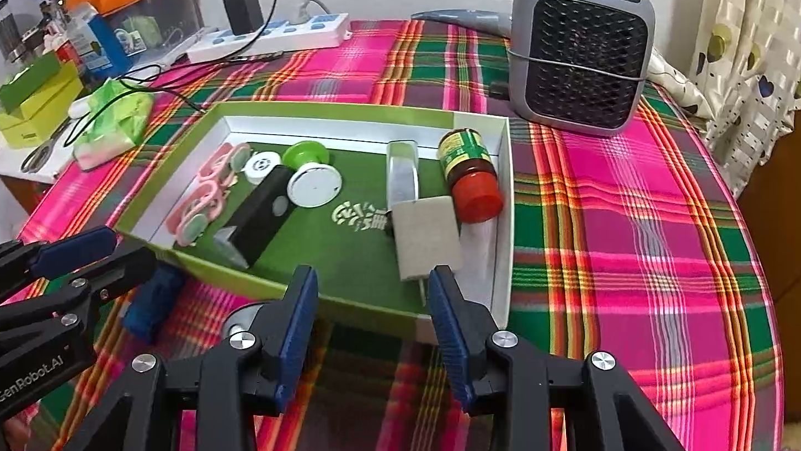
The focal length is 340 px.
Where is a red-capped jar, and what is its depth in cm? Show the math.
Position in the image: (471, 176)
Opposite edges: (447, 183), (494, 167)
Apparent span = sqrt((494 - 447)**2 + (183 - 167)**2) = 50 px
True span ~ 2.9 cm
Distance = focal length * true span / apparent span = 340 * 2.9 / 50 = 19.7 cm
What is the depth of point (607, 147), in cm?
23.6
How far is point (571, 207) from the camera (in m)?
0.197
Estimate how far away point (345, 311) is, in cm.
14.5
